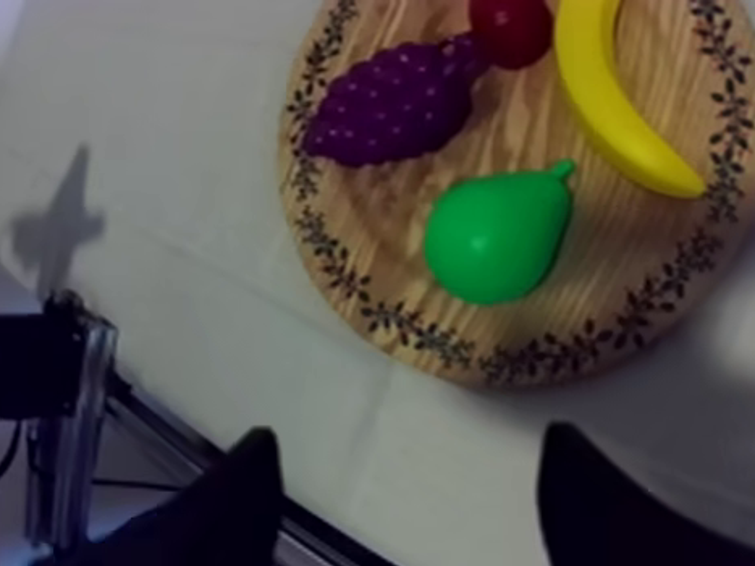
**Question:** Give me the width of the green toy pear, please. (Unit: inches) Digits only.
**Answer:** 2.9

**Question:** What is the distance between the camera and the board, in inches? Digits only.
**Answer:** 12.0

